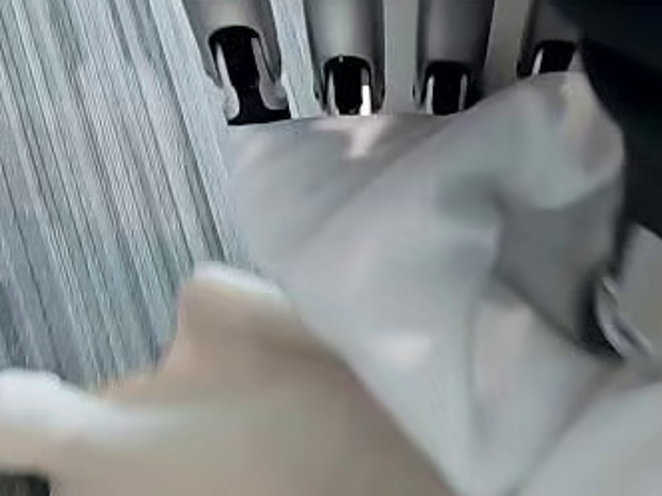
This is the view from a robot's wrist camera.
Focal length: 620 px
Let me know the depth of the spot at pixel (122, 56).
A: 27.5in
B: 51.0in

A

how far past the spot at pixel (637, 190) is the spot at pixel (102, 126), depth-wise
A: 23.7in
B: 44.8in
C: 6.6in
D: 12.5in

A

Estimate the distance between the camera and the spot at pixel (589, 76).
A: 1.5in
B: 2.8in
C: 0.8in

B

How far off is the spot at pixel (210, 18) from whoever took this picture?
A: 4.9in
B: 3.1in

A

What's the distance to the spot at pixel (98, 295) from the camera position?
A: 25.7in
B: 15.4in
C: 5.6in
D: 9.3in

A

